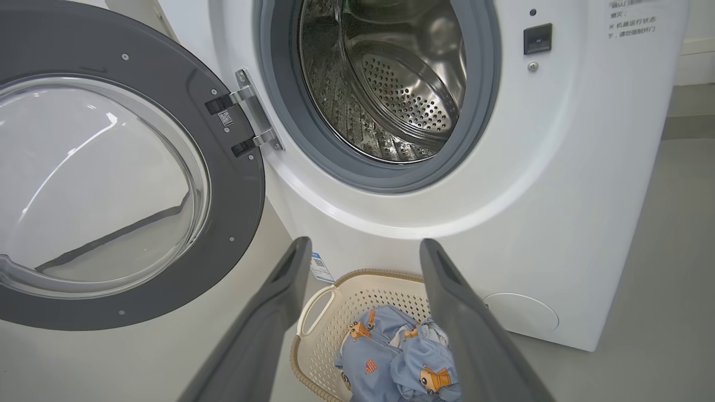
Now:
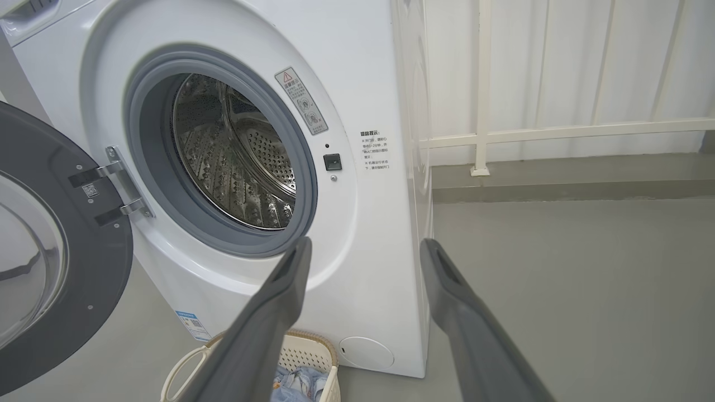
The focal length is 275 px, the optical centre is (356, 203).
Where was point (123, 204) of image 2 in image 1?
[254, 135]
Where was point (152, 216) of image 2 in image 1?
[281, 149]
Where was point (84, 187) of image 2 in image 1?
[220, 115]
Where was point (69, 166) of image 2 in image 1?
[205, 91]
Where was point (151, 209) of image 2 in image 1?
[281, 141]
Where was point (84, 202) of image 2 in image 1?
[221, 131]
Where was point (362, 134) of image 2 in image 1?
out of view
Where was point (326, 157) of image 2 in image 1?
[528, 32]
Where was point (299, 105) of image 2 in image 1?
out of view
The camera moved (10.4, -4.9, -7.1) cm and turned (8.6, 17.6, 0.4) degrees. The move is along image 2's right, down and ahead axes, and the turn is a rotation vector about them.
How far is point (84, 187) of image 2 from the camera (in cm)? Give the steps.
Match in image 1: (220, 115)
Lens distortion: too large to triangulate
Depth by eye ≈ 41.6 cm
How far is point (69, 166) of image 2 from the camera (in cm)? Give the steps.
Match in image 1: (205, 91)
Lens distortion: too large to triangulate
Depth by eye ≈ 39.9 cm
